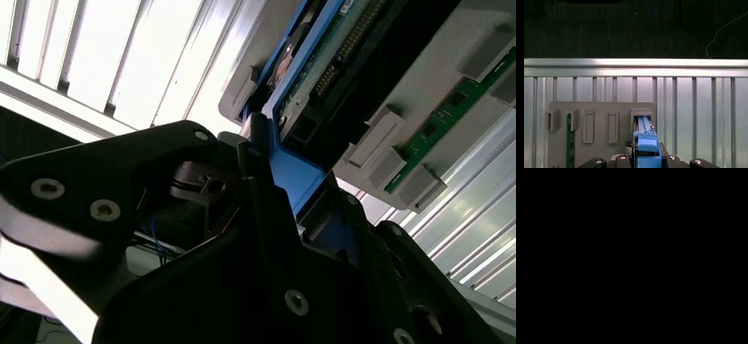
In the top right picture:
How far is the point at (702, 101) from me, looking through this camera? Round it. 28 centimeters.
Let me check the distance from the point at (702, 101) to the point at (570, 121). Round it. 25 centimeters.
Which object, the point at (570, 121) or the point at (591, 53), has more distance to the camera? The point at (591, 53).
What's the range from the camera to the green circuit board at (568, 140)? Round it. 24 centimeters.
